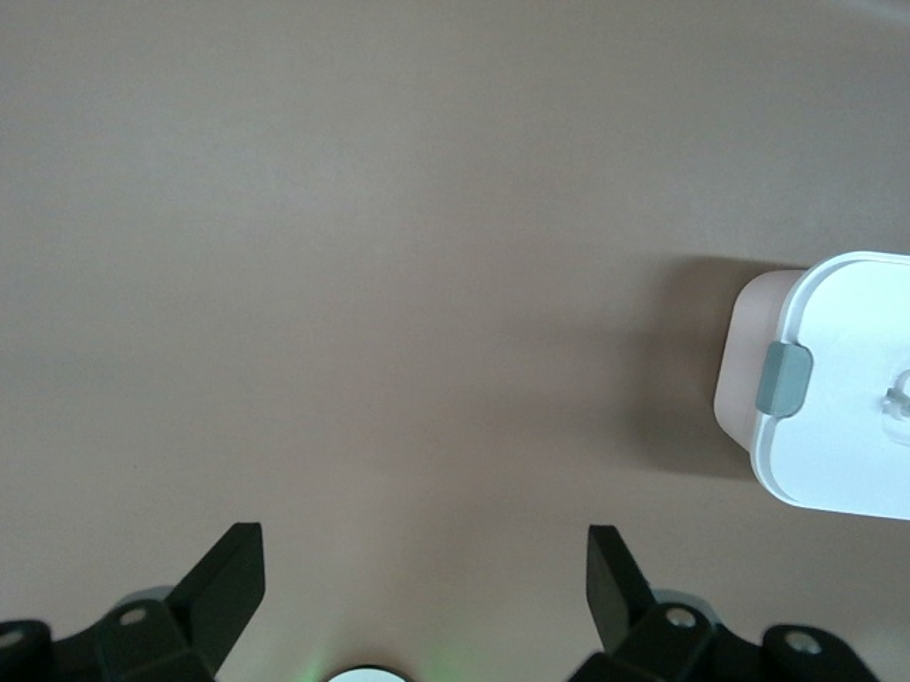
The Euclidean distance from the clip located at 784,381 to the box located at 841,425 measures 7.4 centimeters.
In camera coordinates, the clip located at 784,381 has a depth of 47.7 centimeters.
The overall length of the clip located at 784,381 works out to 6.5 centimeters.
